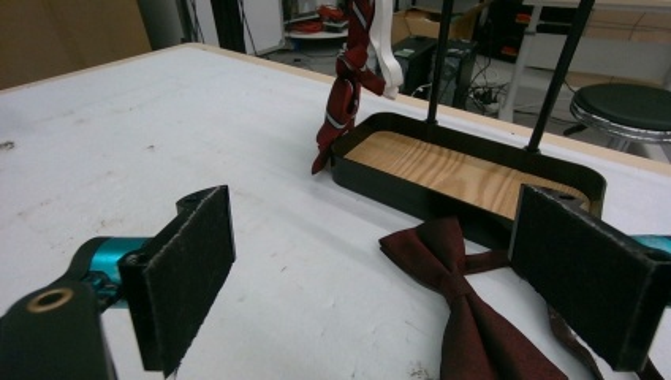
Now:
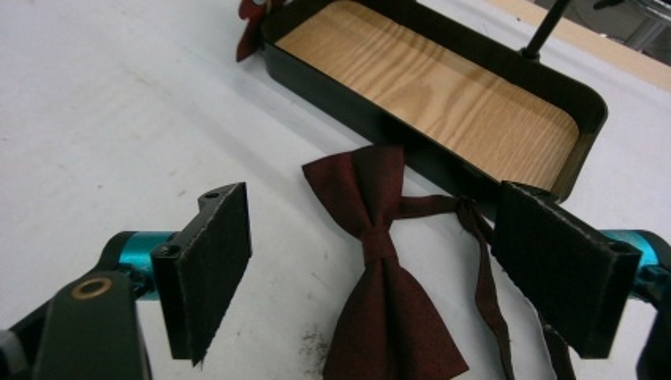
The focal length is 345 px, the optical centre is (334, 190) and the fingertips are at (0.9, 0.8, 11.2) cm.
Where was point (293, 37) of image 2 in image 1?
[352, 154]
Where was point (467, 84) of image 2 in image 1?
[490, 176]
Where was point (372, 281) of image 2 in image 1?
[462, 311]
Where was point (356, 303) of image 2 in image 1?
[454, 330]
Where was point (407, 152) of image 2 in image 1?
[460, 223]
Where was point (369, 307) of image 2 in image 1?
[466, 331]
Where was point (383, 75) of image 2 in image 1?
[425, 174]
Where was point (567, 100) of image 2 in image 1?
[571, 179]
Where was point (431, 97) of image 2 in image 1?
[465, 186]
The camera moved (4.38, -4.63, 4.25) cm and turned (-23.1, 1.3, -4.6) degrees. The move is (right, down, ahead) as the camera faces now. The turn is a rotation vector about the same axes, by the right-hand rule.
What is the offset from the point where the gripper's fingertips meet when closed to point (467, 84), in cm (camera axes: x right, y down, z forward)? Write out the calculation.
In image 1: (490, 176)
Lens distortion: small
With the camera's turn undone = (490, 176) rotated by (23.1, -1.3, 4.6) degrees = (502, 41)
Shift in y = 41 - 84 = -43 px
Pixels from centre = 41 - 190 = -149 px
Depth = (focal length * move down - pixels from centre * move ahead) / shift = (345 * (-4.63) - (-149) * 4.25) / (-43) = (-1597.35 - (-633.25)) / (-43) = -964.1 / (-43) = 22.4 cm
Right of the camera ~ 8.8 cm
Down from the camera ~ -7.0 cm
Offset = (right, down, depth) - fingertips = (8.8, -7.0, 22.4) - (0.9, 0.8, 11.2) = (7.9, -7.8, 11.2) cm
Would closing now pinch that exact spot? no
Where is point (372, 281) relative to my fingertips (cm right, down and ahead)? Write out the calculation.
In image 1: (462, 311)
Lens distortion: small
With the camera's turn undone = (462, 311) rotated by (23.1, -1.3, 4.6) degrees = (442, 176)
Shift in y = 176 - 281 = -105 px
Pixels from centre = 176 - 190 = -14 px
Depth = (focal length * move down - pixels from centre * move ahead) / shift = (345 * (-4.63) - (-14) * 4.25) / (-105) = (-1597.35 - (-59.5)) / (-105) = -1537.85 / (-105) = 14.6 cm
Right of the camera = (x - centre x) * depth / focal length = (372 - 334) * 14.6 / 345 = 1.6 cm
Down from the camera = (y - centre y) * depth / focal length = (281 - 190) * 14.6 / 345 = 3.9 cm
Offset = (right, down, depth) - fingertips = (1.6, 3.9, 14.6) - (0.9, 0.8, 11.2) = (0.7, 3.1, 3.4) cm
Would closing now pinch that exact spot? no
